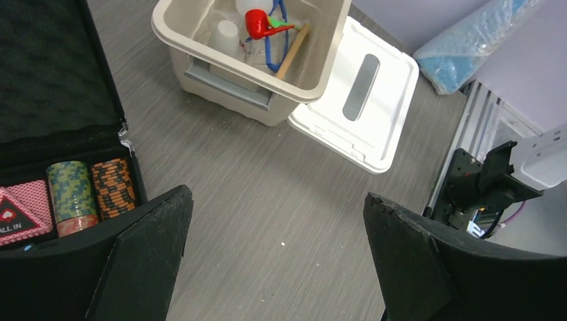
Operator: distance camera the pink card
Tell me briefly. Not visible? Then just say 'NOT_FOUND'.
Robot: Looks like 12.8 inches.
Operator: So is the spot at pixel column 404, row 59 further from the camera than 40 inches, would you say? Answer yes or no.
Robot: No.
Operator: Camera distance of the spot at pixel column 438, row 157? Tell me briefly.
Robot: It's 22.5 inches away.
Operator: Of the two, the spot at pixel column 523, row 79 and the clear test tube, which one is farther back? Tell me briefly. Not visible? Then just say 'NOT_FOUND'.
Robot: NOT_FOUND
